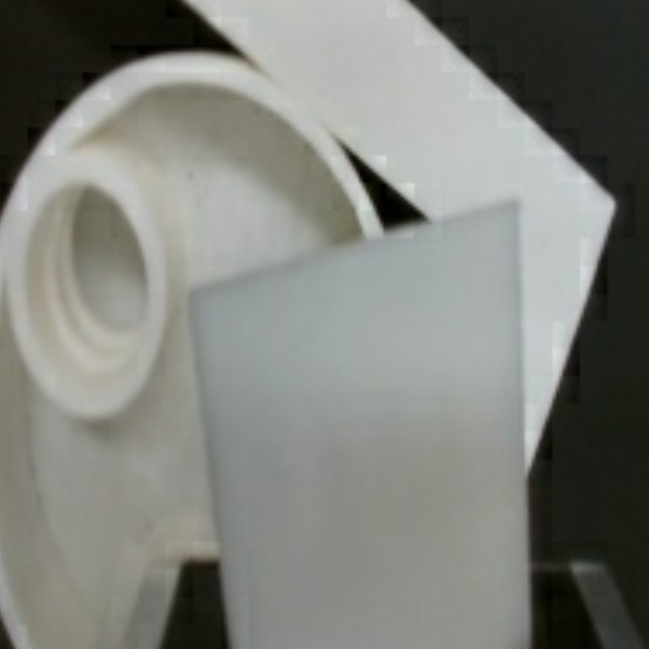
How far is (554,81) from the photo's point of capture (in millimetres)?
145

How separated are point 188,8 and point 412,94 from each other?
0.059 metres

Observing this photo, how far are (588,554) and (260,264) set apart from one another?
0.113 metres

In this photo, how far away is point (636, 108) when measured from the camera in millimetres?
148

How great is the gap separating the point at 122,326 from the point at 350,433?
95 millimetres

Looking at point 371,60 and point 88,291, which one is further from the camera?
point 88,291

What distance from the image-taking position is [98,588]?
155 mm

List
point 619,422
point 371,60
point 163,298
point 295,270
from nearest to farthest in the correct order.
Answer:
point 295,270
point 371,60
point 163,298
point 619,422

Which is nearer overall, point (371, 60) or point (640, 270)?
point (371, 60)

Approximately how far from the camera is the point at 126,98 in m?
0.118

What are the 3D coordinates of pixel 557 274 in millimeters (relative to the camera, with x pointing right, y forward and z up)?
(54, 124, 6)

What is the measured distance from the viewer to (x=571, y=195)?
4.80 inches

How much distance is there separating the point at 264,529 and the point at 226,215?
0.080m

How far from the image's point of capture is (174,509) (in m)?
0.154

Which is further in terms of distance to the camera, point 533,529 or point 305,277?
point 533,529

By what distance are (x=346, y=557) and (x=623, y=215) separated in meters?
0.119

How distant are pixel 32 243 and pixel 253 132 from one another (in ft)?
0.171

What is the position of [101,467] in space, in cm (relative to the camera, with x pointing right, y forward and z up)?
(-6.1, 15.1, -2.2)

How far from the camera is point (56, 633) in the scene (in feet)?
0.478

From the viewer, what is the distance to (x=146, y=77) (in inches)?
4.61

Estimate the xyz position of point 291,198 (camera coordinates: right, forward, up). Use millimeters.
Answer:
(-8, 140, 18)

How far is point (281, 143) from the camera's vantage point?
0.134 meters

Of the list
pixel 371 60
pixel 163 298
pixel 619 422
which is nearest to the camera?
pixel 371 60
